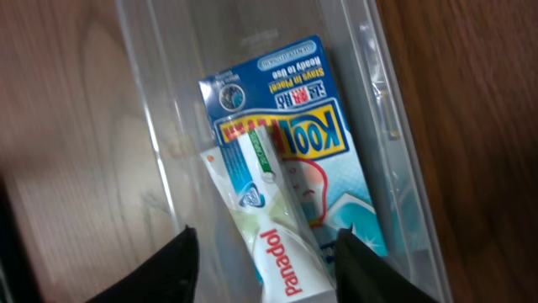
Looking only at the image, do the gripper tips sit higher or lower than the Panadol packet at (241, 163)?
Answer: lower
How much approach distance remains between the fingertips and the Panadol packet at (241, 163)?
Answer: 3.7in
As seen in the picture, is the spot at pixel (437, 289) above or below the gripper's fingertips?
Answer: below
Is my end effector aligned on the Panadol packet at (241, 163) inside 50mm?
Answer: yes
